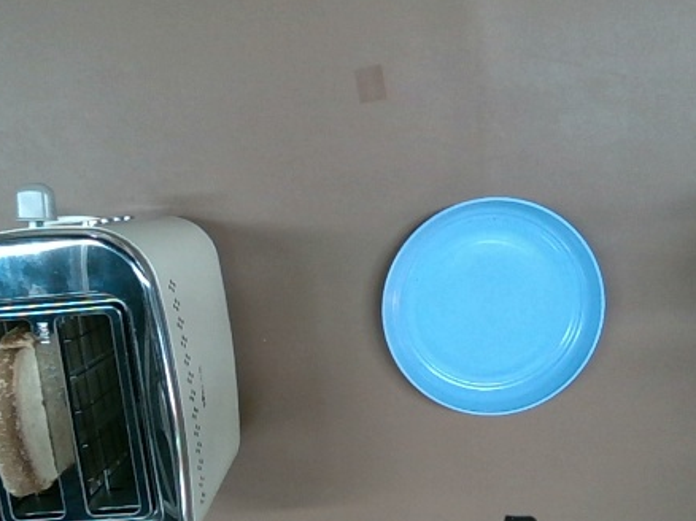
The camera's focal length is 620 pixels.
**Question:** Tell me the distance from the viewpoint to the bread slice at (18, 410). Use centimetres. Roughly is fine.
**Answer:** Estimated at 36 centimeters.

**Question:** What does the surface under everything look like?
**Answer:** It is a plain, flat, brownish-grey surface.

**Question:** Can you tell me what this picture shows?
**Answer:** A cream and chrome toaster with a slice of bread in one slot sits to the left of an empty round blue plate on a brownish surface.

**Question:** The spot at (229, 497) — depth? Use centimetres. Roughly is fine.
**Answer:** Approximately 60 centimeters.

